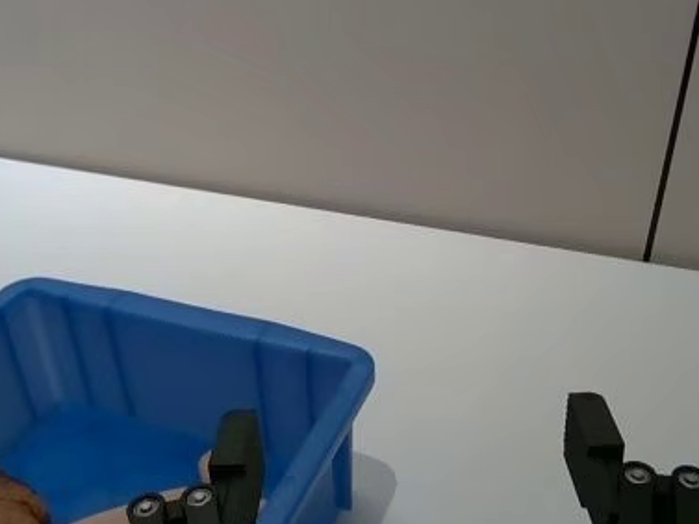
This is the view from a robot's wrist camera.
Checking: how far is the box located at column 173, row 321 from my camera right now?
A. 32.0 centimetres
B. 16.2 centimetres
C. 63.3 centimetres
A. 32.0 centimetres
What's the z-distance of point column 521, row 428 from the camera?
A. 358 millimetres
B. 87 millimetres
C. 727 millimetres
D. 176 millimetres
A. 358 millimetres
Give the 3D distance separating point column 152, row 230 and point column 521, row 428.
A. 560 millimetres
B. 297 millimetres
B. 297 millimetres
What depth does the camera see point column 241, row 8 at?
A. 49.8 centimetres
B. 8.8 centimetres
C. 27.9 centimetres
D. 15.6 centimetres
A. 49.8 centimetres
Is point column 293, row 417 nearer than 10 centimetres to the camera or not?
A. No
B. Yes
A. No
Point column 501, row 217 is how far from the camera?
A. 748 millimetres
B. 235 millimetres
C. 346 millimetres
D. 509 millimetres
D. 509 millimetres
